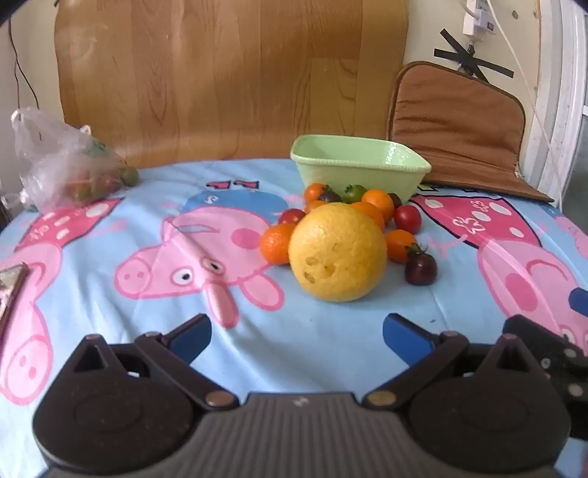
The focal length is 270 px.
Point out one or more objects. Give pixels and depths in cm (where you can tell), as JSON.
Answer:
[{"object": "dark purple tomato", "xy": [420, 268], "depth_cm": 19.8}, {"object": "empty pale green bowl", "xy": [358, 170], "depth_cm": 28.8}, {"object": "clear plastic bag", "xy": [60, 167]}, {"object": "large yellow citrus fruit", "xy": [337, 252], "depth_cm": 16.2}, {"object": "wood-grain board", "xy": [227, 80], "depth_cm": 42.5}, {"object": "brown cushion", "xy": [458, 125], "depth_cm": 46.6}]

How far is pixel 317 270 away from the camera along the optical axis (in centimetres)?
16.9

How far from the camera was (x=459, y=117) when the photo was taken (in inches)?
17.95

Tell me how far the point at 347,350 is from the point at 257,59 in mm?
484

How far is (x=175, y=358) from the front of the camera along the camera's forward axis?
0.246 feet

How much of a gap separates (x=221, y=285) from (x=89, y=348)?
135mm

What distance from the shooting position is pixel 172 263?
22.4 cm

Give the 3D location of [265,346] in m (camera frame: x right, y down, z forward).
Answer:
(-0.021, 0.058, 0.162)

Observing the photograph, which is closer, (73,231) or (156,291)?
(156,291)

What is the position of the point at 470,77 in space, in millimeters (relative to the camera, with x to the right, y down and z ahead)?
(359, -370, 407)

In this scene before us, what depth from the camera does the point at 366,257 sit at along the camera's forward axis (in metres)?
0.16

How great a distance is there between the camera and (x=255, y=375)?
0.481 ft

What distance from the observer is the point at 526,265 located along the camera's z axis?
0.23m

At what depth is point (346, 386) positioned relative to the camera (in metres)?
0.14

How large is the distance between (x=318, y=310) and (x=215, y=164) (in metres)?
0.36

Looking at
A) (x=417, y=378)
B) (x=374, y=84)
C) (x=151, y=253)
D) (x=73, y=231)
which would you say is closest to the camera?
(x=417, y=378)

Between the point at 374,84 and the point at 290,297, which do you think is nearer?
the point at 290,297

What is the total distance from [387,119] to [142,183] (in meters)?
0.47
